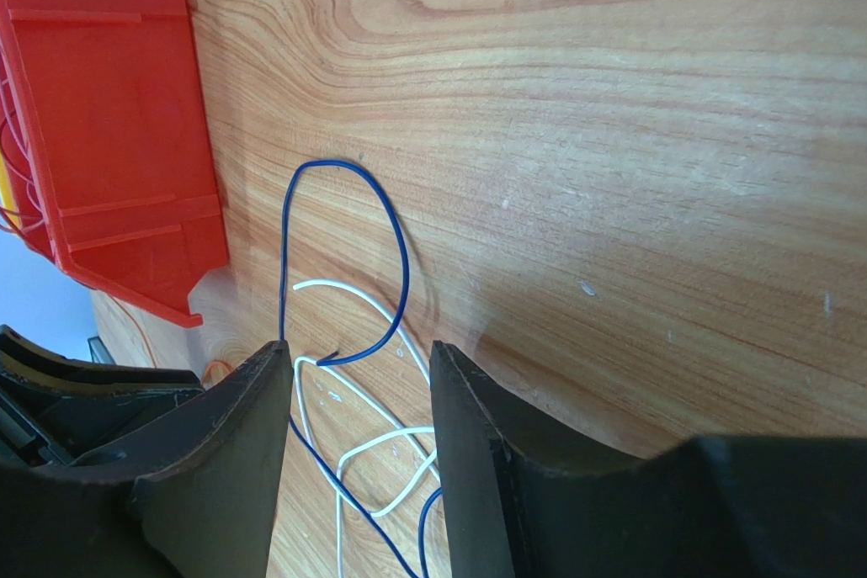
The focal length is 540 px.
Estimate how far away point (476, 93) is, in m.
0.131
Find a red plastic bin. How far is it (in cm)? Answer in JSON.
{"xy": [103, 97], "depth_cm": 23.1}
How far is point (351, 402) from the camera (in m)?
0.214
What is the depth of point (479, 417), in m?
0.088
